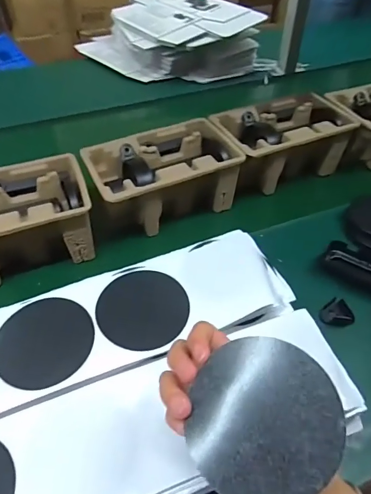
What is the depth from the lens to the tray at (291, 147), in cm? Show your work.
Opposite edges: (241, 166), (359, 127)
Real size across the view ≈ 22.6 cm
Size in the image = √((359 - 241)² + (166 - 127)²) = 124 px
Focal length ≈ 380 px
Depth = focal length · real size / size in the image = 380 · 22.6 / 124 = 69.3 cm
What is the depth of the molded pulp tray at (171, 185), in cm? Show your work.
Opposite edges: (99, 194), (245, 155)
Real size across the view ≈ 24.8 cm
Size in the image = √((245 - 99)² + (194 - 155)²) = 151 px
Depth = focal length · real size / size in the image = 380 · 24.8 / 151 = 62.4 cm
